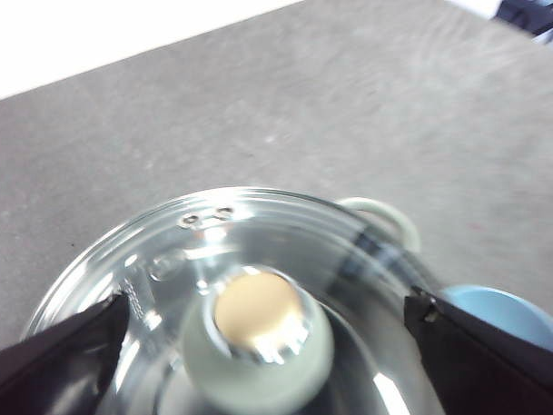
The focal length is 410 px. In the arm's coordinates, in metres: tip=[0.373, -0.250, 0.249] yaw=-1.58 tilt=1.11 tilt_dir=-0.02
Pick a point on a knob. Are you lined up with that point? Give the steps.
Knob: pixel (258, 340)
Where the gripper would land if it went straight down: (265, 378)
Offset right in the picture ≈ -0.004 m
Offset up in the picture ≈ 0.006 m
Picture right, in the arm's axes = (cos(yaw), sin(yaw)) = (cos(-1.58), sin(-1.58)) = (-0.009, -1.000)
Picture up, in the arm's axes = (-sin(yaw), cos(yaw)) = (1.000, -0.009)
Move = offset right × picture right + offset up × picture up = -0.004 × (-0.009, -1.000) + 0.006 × (1.000, -0.009) = (0.006, 0.004) m
Goal = tip + move = (0.373, -0.250) + (0.006, 0.004) = (0.379, -0.246) m
Length of the move = √(0.006² + 0.004²) = 0.007 m
Lined up (within 0.02 m)? 0.007 < 0.02, so yes
